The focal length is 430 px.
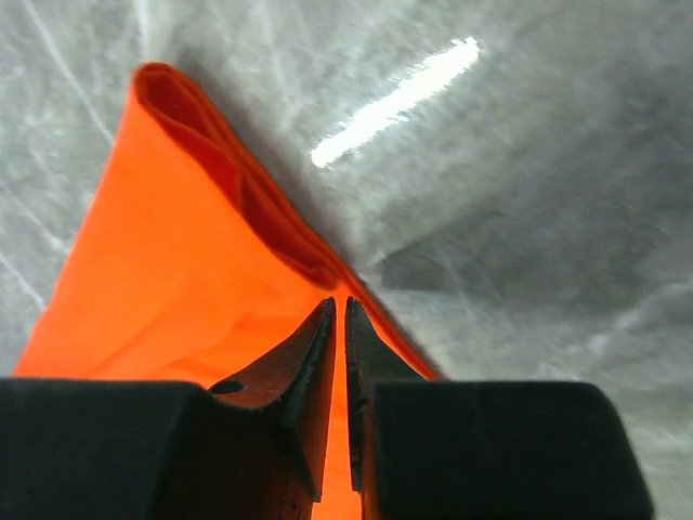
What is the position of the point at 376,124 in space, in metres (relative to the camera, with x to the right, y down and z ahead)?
(0.006, -0.039, 0.123)

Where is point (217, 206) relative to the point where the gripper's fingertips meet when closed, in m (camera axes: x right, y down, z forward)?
(-0.045, -0.037, 0.006)

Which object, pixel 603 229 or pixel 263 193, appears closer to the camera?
pixel 603 229

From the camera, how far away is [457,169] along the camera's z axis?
0.386 ft

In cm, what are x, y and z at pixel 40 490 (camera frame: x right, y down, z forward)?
(-2.2, 1.6, 3.0)

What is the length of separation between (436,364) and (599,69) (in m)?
0.11

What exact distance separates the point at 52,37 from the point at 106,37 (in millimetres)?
36

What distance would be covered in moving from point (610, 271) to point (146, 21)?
0.545 feet

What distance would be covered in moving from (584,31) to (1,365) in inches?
29.26

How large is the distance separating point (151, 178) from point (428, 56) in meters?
0.12

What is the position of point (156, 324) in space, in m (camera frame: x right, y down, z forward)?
(-0.115, 0.039, 0.246)

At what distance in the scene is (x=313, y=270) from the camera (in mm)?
153

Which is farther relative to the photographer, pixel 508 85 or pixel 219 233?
pixel 219 233

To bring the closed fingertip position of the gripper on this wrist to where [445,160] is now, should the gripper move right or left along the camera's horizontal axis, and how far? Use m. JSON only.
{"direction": "right", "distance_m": 0.030}

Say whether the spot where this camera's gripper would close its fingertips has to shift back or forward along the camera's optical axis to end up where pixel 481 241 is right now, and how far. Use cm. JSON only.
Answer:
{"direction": "back", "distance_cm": 2.4}

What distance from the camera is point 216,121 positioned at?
147mm

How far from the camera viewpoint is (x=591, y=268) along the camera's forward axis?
4.45 inches

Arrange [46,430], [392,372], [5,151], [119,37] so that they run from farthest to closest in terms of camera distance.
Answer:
[5,151] → [119,37] → [392,372] → [46,430]

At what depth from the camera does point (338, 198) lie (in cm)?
14.3

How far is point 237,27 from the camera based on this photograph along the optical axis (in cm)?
12.9

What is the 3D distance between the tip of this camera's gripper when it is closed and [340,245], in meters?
0.02

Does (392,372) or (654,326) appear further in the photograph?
(654,326)

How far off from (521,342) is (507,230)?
0.04 meters

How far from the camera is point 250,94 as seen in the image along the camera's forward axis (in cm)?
13.9

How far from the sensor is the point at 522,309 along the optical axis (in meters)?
0.13

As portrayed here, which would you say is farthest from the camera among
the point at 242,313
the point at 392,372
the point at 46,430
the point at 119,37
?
the point at 242,313

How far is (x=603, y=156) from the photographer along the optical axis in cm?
9.8
